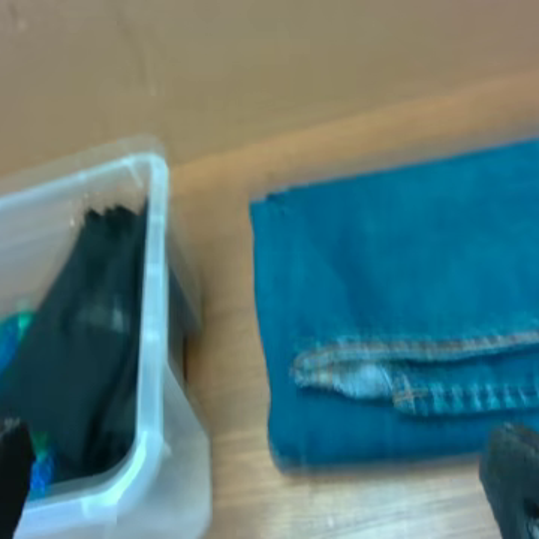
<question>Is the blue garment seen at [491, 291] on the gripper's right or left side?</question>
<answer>right</answer>
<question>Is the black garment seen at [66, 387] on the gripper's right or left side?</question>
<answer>left</answer>
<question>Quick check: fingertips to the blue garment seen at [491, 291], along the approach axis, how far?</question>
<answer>223 millimeters</answer>
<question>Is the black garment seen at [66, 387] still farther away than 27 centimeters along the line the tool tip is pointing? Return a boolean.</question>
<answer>false</answer>
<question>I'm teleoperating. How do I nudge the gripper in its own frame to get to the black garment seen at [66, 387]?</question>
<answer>129 millimeters to the left, 138 millimeters down, 191 millimeters forward</answer>
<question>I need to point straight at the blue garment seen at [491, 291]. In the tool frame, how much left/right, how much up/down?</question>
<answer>159 millimeters to the right, 81 millimeters down</answer>
